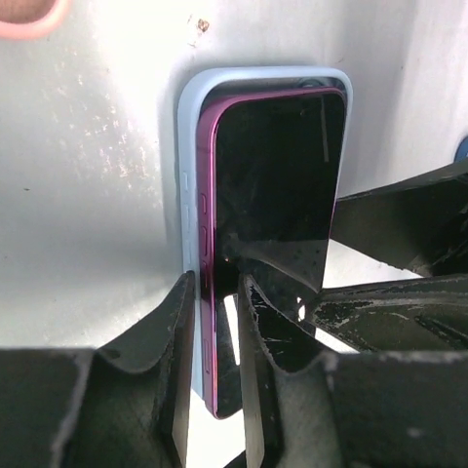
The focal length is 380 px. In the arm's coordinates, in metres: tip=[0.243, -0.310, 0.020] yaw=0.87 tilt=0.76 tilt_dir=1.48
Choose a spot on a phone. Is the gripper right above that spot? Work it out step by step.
Phone: pixel (268, 145)
Where the gripper would land: (216, 282)
Error right in the image ≈ 0.021 m
Error up in the image ≈ 0.051 m
Image right, in the arm's axes = (cos(yaw), sin(yaw)) = (cos(0.87), sin(0.87)) = (0.645, 0.764)
Image up, in the arm's axes = (-sin(yaw), cos(yaw)) = (-0.764, 0.645)
Move = error right * image right + error up * image up = 0.021 * (0.645, 0.764) + 0.051 * (-0.764, 0.645) = (-0.025, 0.049) m
Target = tip + move = (0.243, -0.310) + (-0.025, 0.049) = (0.218, -0.261) m
Distance to move = sqrt((-0.025)^2 + 0.049^2) = 0.055 m
Lined up (within 0.02 m)? 0.055 >= 0.02, so no
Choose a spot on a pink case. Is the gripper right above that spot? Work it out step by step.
Pink case: pixel (4, 19)
Where the gripper would land: (216, 282)
Error right in the image ≈ -0.052 m
Error up in the image ≈ 0.090 m
Image right, in the arm's axes = (cos(yaw), sin(yaw)) = (cos(0.87), sin(0.87)) = (0.645, 0.764)
Image up, in the arm's axes = (-sin(yaw), cos(yaw)) = (-0.764, 0.645)
Move = error right * image right + error up * image up = -0.052 * (0.645, 0.764) + 0.090 * (-0.764, 0.645) = (-0.102, 0.018) m
Target = tip + move = (0.243, -0.310) + (-0.102, 0.018) = (0.141, -0.292) m
Distance to move = sqrt((-0.102)^2 + 0.018^2) = 0.104 m
Lined up (within 0.02 m)? 0.104 >= 0.02, so no
